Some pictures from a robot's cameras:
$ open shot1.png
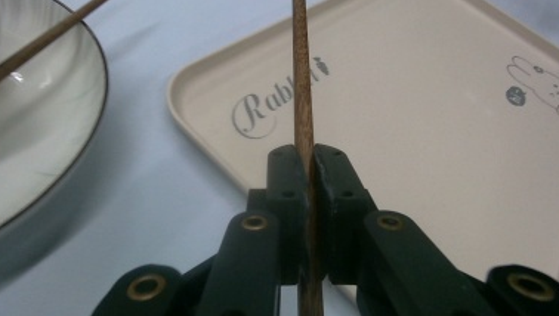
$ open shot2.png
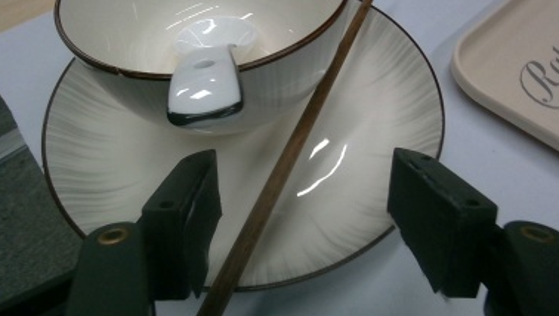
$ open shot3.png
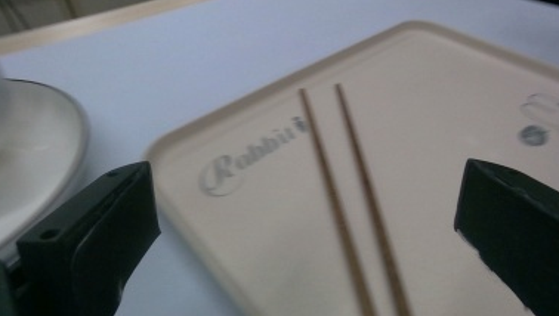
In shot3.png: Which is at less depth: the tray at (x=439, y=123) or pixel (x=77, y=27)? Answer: I'd say the tray at (x=439, y=123).
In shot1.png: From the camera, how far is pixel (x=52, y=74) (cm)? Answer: Estimated at 17.5 centimetres.
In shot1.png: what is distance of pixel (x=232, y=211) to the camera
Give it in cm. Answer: About 17.4 centimetres from the camera.
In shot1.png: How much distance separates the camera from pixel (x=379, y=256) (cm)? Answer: 6.3 centimetres.
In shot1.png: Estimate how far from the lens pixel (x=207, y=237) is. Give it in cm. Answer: Depth: 16.3 centimetres.
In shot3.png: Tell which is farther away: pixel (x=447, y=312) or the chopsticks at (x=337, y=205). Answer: The chopsticks at (x=337, y=205) is further away.
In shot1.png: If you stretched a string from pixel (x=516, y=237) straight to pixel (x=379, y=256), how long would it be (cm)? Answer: I get 20.7 centimetres.
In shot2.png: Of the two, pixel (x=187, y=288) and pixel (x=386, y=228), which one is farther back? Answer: Pixel (x=386, y=228), I'd say.
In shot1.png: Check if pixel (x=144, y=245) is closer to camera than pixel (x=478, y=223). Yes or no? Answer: yes
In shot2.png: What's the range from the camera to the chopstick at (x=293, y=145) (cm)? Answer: 12.7 centimetres, roughly.
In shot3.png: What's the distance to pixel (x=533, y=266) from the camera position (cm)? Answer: That's 6.9 centimetres.
